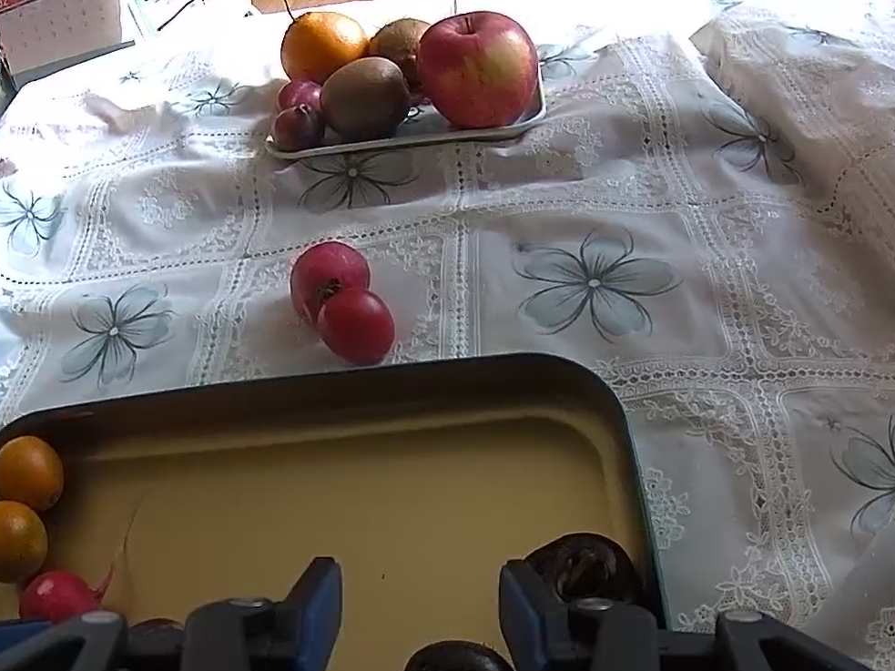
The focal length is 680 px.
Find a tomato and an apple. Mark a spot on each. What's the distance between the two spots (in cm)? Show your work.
Tomato: at (324, 269), depth ≈ 32.2 cm
Apple: at (476, 59), depth ≈ 35.1 cm
Offset in the image plane ≈ 15.3 cm
Depth offset = 35.1 − 32.2 = 2.9 cm
Total distance = √(offset in the image plane² + depth offset²) = √(15.3² + 2.9²) = 15.6 cm
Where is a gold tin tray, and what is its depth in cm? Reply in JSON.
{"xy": [431, 473], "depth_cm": 27.6}
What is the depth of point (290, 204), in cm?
41.9
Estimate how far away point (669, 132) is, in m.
0.379
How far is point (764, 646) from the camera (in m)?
0.077
